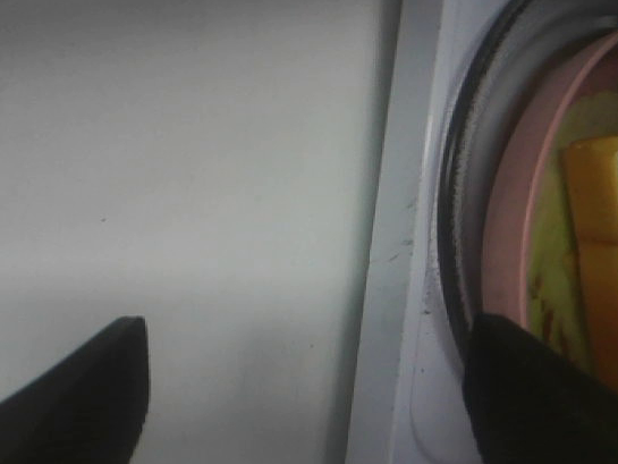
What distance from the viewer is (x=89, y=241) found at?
21.2 cm

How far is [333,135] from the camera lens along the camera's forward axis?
26.0 cm

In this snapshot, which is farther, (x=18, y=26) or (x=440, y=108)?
(x=440, y=108)

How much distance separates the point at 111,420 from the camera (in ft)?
0.33

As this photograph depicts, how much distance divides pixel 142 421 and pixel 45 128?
13.0 centimetres

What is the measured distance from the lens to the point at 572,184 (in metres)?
0.22

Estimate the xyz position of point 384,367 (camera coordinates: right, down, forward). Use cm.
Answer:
(3.1, 5.6, 23.7)

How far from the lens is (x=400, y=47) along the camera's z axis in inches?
9.96

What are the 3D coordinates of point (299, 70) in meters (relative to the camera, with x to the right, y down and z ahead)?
(-0.004, -0.072, 0.251)

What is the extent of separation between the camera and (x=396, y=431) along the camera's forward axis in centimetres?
22.9

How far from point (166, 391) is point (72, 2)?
5.97 inches

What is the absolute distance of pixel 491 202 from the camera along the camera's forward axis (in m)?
0.23

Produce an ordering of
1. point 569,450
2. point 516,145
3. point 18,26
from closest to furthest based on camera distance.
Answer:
point 569,450 < point 18,26 < point 516,145

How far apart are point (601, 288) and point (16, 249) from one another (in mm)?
218

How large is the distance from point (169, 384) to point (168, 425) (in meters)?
0.02

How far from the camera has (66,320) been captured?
210mm

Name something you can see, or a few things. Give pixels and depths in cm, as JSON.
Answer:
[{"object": "sandwich", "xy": [609, 244], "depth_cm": 21.3}, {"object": "round pink plate", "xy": [523, 197], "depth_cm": 20.7}]

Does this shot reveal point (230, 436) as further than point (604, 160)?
Yes
